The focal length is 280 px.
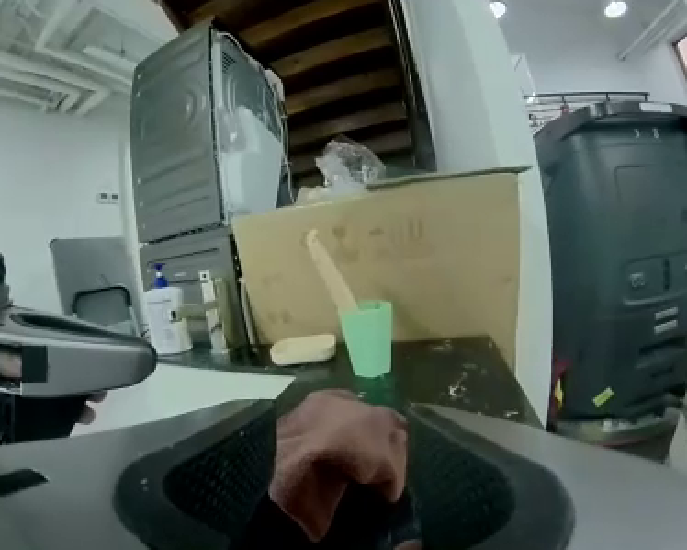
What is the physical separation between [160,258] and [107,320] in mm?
1501

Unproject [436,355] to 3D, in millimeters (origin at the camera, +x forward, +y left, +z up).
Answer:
(398, -139, -121)

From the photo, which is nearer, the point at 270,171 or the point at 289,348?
the point at 289,348

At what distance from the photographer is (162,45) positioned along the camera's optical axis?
144.7 centimetres

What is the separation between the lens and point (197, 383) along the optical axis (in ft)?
1.477

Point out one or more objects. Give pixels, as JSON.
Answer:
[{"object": "towel", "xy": [335, 460]}]

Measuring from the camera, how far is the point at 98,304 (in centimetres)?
175.1

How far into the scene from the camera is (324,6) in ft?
4.135

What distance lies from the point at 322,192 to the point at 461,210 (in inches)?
11.06

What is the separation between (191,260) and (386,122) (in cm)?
175.8

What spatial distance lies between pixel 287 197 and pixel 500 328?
1.011 m

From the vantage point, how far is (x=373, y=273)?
0.459m

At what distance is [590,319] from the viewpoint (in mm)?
648

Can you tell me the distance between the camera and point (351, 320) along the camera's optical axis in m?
0.362

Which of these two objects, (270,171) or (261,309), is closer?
(261,309)

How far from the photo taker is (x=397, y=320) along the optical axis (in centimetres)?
47.0

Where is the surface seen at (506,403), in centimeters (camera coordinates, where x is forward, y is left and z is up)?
(25.0, -16.7, -13.3)

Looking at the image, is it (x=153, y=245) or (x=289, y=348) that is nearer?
(x=289, y=348)
